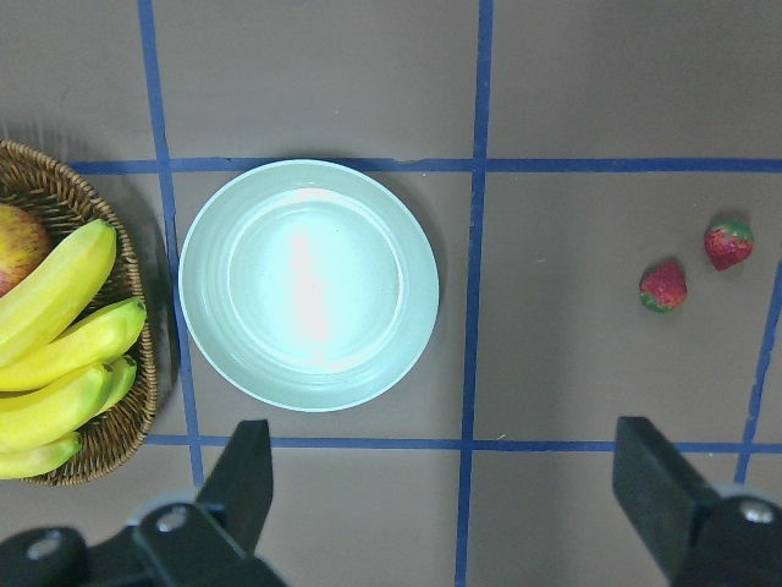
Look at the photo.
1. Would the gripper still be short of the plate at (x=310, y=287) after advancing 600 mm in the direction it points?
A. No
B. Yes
A.
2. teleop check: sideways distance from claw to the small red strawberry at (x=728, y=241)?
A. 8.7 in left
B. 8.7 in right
B.
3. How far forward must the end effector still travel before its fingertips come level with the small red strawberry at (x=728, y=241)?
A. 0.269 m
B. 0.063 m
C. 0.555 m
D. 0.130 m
A.
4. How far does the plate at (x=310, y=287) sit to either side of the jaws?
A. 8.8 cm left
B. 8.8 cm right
A.
